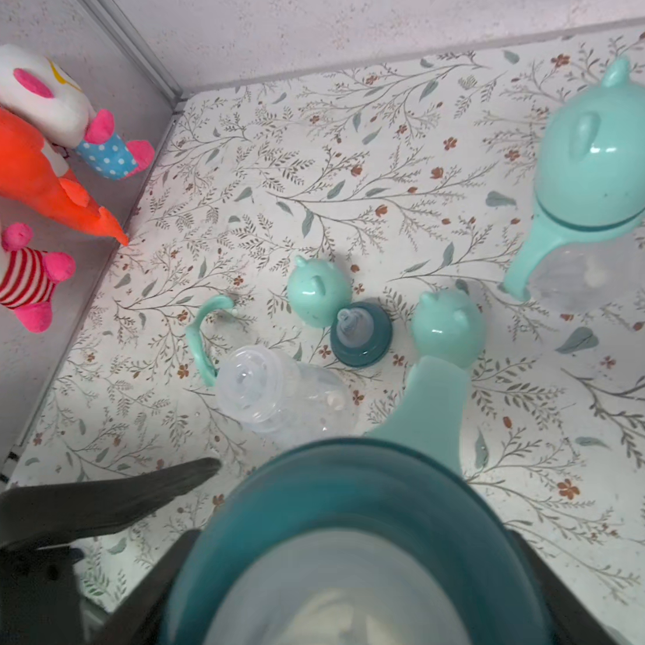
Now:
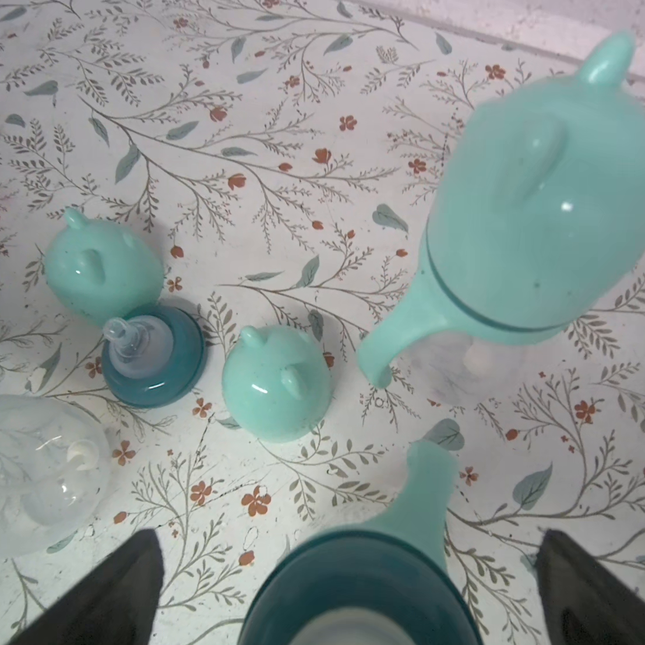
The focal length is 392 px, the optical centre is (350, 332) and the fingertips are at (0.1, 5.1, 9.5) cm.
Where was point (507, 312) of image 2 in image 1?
[595, 217]
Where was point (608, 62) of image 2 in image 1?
[616, 71]
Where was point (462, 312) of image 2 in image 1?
[568, 229]
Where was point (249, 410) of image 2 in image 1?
[435, 346]
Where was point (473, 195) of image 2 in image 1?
[556, 164]
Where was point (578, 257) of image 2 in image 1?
[621, 175]
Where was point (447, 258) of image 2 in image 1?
[551, 200]
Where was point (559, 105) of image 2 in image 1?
[591, 103]
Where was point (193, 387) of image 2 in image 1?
[389, 349]
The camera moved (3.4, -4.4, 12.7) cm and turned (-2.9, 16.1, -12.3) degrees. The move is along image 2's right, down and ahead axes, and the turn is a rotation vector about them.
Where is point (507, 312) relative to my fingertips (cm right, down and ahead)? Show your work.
In image 1: (595, 217)
Lens distortion: small, but non-square pixels can throw off triangulation
Depth by eye ≈ 12.7 cm
Right of the camera = (x − centre x) × depth ÷ focal length = (507 − 350) × 12.7 ÷ 392 = 5.1 cm
Down from the camera = (y − centre y) × depth ÷ focal length = (312 − 332) × 12.7 ÷ 392 = -0.6 cm
From the fingertips = (right, down, depth) − fingertips = (5.1, -0.6, 12.7) − (0.1, 5.1, 9.5) = (5.0, -5.7, 3.2) cm
Between the fingers? no
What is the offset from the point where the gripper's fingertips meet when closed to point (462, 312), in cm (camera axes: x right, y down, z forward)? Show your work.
In image 1: (568, 229)
Lens distortion: small, but non-square pixels can throw off triangulation
Depth by eye ≈ 14.2 cm
Right of the camera = (x − centre x) × depth ÷ focal length = (462 − 350) × 14.2 ÷ 392 = 4.1 cm
Down from the camera = (y − centre y) × depth ÷ focal length = (312 − 332) × 14.2 ÷ 392 = -0.7 cm
From the fingertips = (right, down, depth) − fingertips = (4.1, -0.7, 14.2) − (0.1, 5.1, 9.5) = (4.0, -5.8, 4.7) cm
Between the fingers? no
